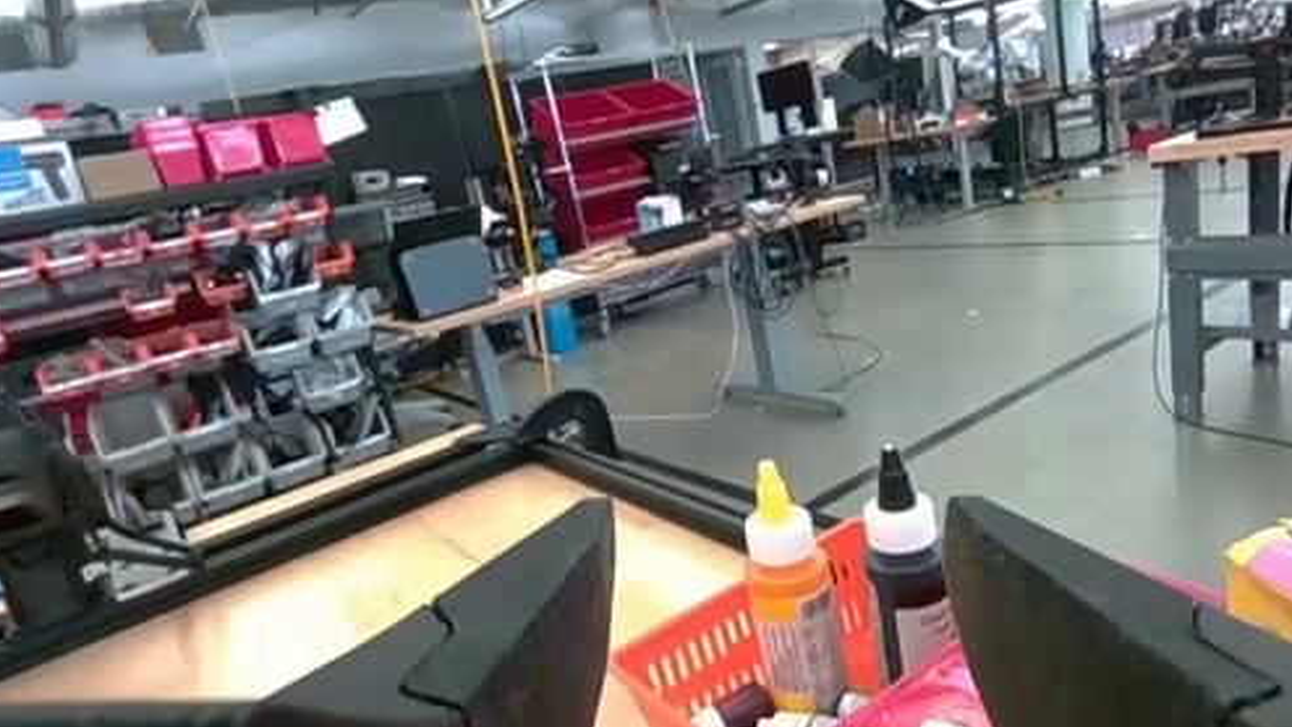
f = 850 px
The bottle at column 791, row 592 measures 3.3 cm across.
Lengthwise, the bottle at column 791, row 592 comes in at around 10.7 cm.
